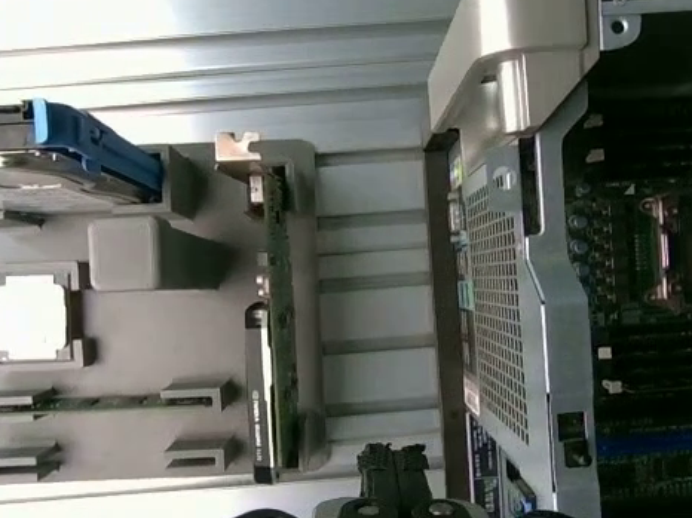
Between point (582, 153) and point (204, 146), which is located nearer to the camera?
point (582, 153)

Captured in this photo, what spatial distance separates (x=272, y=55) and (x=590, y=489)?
0.999ft

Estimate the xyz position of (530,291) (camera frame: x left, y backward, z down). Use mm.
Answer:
(-68, -213, 12)

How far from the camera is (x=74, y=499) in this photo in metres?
0.371

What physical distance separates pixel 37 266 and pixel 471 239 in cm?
25.8

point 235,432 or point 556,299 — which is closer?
point 556,299

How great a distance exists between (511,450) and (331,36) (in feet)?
0.884

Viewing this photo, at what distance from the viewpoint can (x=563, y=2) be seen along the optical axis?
0.670ft

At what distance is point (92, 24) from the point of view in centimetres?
37.9

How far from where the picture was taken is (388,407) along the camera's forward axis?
367 millimetres

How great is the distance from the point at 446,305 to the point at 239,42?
0.210 m

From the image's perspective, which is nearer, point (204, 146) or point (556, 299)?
point (556, 299)

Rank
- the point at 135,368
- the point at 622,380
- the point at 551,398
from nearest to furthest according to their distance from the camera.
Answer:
1. the point at 551,398
2. the point at 622,380
3. the point at 135,368

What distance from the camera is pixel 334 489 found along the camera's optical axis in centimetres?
36.7

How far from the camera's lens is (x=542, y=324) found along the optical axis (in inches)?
7.96

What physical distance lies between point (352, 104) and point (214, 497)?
266 millimetres

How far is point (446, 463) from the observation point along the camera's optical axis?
35.0 cm

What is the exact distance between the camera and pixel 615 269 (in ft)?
1.137

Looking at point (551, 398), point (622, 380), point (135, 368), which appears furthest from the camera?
point (135, 368)

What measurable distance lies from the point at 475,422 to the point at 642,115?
211 mm

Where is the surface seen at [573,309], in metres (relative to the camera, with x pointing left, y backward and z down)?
(-0.080, -0.202, 0.018)

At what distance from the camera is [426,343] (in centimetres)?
36.8

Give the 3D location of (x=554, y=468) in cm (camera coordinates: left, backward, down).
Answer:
(-7.4, -20.0, 7.4)
